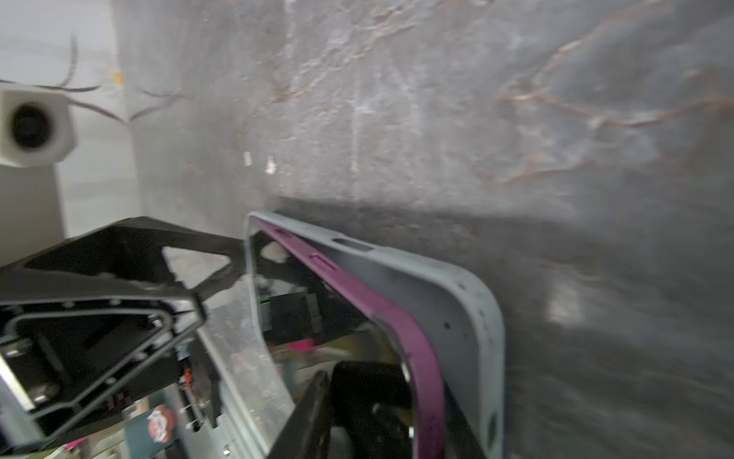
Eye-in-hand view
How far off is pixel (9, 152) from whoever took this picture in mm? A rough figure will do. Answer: 136mm
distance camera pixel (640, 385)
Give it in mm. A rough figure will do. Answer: 65mm
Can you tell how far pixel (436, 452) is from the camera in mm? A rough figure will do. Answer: 70mm
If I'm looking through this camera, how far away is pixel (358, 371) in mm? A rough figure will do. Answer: 87mm
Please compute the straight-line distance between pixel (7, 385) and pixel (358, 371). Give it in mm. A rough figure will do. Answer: 147mm
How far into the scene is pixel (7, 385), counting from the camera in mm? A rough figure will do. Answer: 131mm
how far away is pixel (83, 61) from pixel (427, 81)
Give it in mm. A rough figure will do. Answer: 639mm
